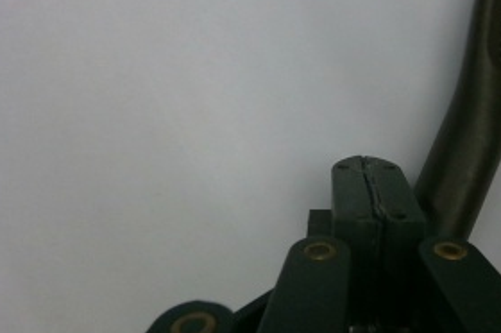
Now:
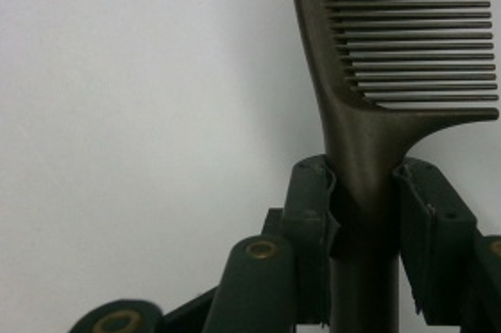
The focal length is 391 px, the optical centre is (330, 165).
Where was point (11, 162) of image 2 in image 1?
[135, 114]
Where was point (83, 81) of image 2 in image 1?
[222, 29]
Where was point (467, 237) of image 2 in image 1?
on the gripper
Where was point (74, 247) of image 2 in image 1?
[200, 221]
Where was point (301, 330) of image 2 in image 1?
out of view
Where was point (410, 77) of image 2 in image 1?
moved
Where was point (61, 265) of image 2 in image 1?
[184, 240]
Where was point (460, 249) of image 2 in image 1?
on the gripper
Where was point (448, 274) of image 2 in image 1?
on the gripper
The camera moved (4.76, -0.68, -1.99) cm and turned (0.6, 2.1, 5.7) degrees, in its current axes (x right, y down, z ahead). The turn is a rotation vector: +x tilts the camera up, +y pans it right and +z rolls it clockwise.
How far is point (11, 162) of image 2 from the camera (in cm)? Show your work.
Match in image 1: (135, 114)
Lens distortion: small
Corrected for the turn = (135, 114) rotated by (-0.6, -2.1, -5.7) degrees = (113, 138)
Parallax in x = 113 − 11 = 102 px
Pixels from centre = 113 − 330 = -217 px
Depth = (focal length × move right − pixels from centre × move ahead) ÷ parallax = (391 × 4.76 − (-217) × (-1.99)) ÷ 102 = (1861.16 − 431.83) ÷ 102 = 1429.33 ÷ 102 = 14.0 cm
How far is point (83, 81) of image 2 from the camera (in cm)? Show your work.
Match in image 1: (222, 29)
Lens distortion: small
Corrected for the turn = (222, 29) rotated by (-0.6, -2.1, -5.7) degrees = (194, 44)
Parallax in x = 194 − 83 = 111 px
Pixels from centre = 194 − 330 = -136 px
Depth = (focal length × move right − pixels from centre × move ahead) ÷ parallax = (391 × 4.76 − (-136) × (-1.99)) ÷ 111 = (1861.16 − 270.64) ÷ 111 = 1590.52 ÷ 111 = 14.3 cm
